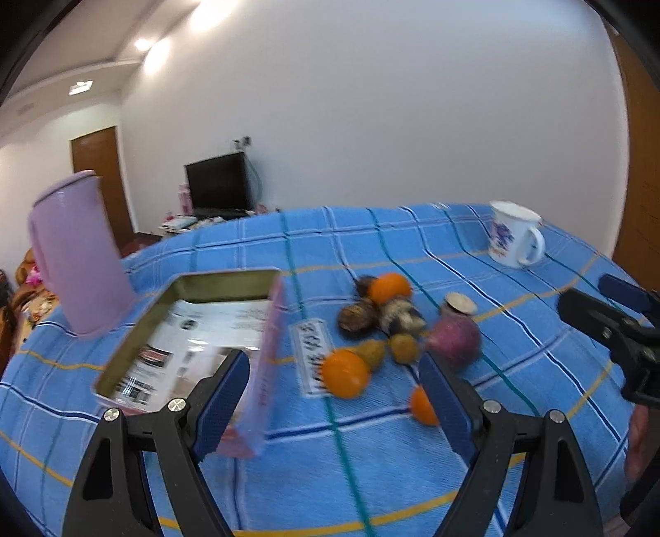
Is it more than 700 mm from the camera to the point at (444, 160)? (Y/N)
Y
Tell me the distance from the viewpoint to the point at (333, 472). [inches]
5.2
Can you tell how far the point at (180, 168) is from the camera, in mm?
2072
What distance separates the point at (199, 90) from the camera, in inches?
59.9
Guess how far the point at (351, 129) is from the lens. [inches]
49.2
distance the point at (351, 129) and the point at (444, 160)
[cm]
55.0
